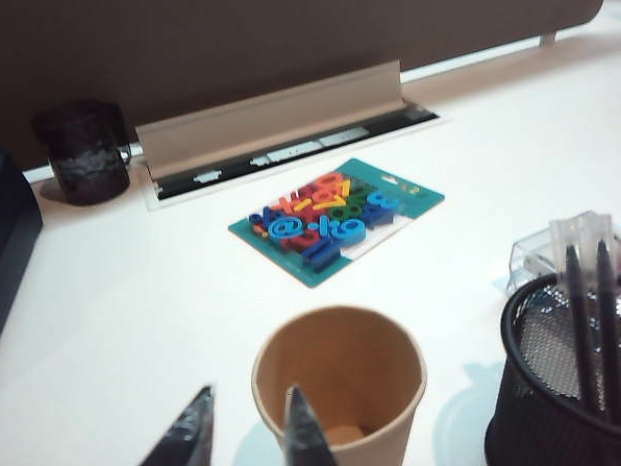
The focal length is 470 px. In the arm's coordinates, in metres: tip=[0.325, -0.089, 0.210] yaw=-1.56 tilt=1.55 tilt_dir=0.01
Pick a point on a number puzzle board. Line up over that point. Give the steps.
Number puzzle board: pixel (316, 228)
Going straight down, the gripper lands: below the image
Gap right in the image ≈ -0.002 m
Gap up in the image ≈ 0.303 m
Image right, in the arm's axes = (cos(yaw), sin(yaw)) = (cos(-1.56), sin(-1.56)) = (0.011, -1.000)
Image up, in the arm's axes = (-sin(yaw), cos(yaw)) = (1.000, 0.011)
Move = gap right × image right + gap up × image up = -0.002 × (0.011, -1.000) + 0.303 × (1.000, 0.011) = (0.303, 0.005) m
Goal = tip + move = (0.325, -0.089) + (0.303, 0.005) = (0.628, -0.084) m
Distance to move = √(0.303² + 0.005²) = 0.303 m
Lined up already (within 0.02 m)? 0.303 ≥ 0.02, so no
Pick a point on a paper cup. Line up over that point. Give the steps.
Paper cup: pixel (355, 364)
Going straight down, the gripper lands: below the image
Gap right in the image ≈ 0.018 m
Gap up in the image ≈ 0.113 m
Image right, in the arm's axes = (cos(yaw), sin(yaw)) = (cos(-1.56), sin(-1.56)) = (0.011, -1.000)
Image up, in the arm's axes = (-sin(yaw), cos(yaw)) = (1.000, 0.011)
Move = gap right × image right + gap up × image up = 0.018 × (0.011, -1.000) + 0.113 × (1.000, 0.011) = (0.113, -0.017) m
Goal = tip + move = (0.325, -0.089) + (0.113, -0.017) = (0.438, -0.106) m
Distance to move = √(0.113² + (-0.017)²) = 0.114 m
Lined up already (within 0.02 m)? 0.114 ≥ 0.02, so no
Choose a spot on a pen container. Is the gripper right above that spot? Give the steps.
Pen container: pixel (541, 426)
Going straight down, the gripper lands: below the image
Gap right in the image ≈ 0.091 m
Gap up in the image ≈ 0.064 m
Image right, in the arm's axes = (cos(yaw), sin(yaw)) = (cos(-1.56), sin(-1.56)) = (0.011, -1.000)
Image up, in the arm's axes = (-sin(yaw), cos(yaw)) = (1.000, 0.011)
Move = gap right × image right + gap up × image up = 0.091 × (0.011, -1.000) + 0.064 × (1.000, 0.011) = (0.065, -0.090) m
Goal = tip + move = (0.325, -0.089) + (0.065, -0.090) = (0.390, -0.179) m
Distance to move = √(0.065² + (-0.090)²) = 0.111 m
Lined up (within 0.02 m)? 0.111 ≥ 0.02, so no
